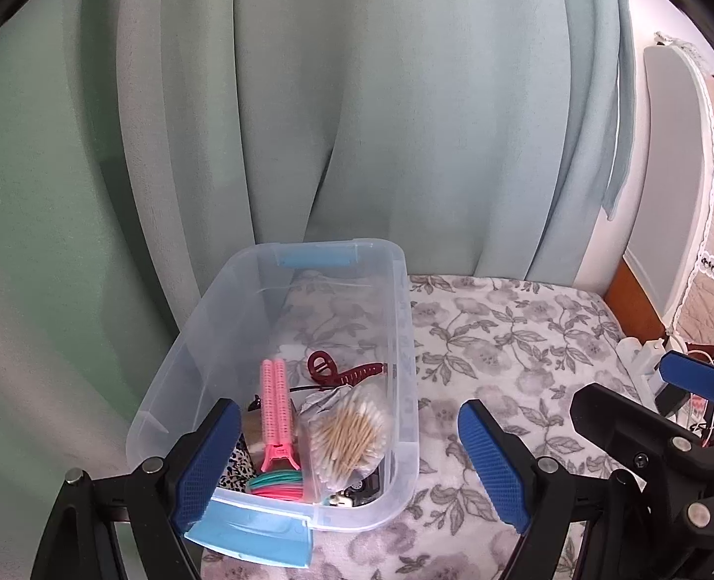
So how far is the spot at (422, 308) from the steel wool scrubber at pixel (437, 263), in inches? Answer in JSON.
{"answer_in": null}
Find a green curtain. Give the pixel, then the depth in inches. Answer in JSON.
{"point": [349, 128], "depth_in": 14.3}
Does the spot at (286, 498) appear closer to the camera than the flowery blanket at pixel (523, 336) in this picture? Answer in JSON.
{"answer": true}
what depth is the spot at (133, 462) at
Use inches. Answer in JSON.
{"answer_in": 5.7}
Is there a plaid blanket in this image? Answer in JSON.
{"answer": false}
Could you estimate how far the pink hair clip is from the camera, in inches? Answer in JSON.
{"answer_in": 9.8}
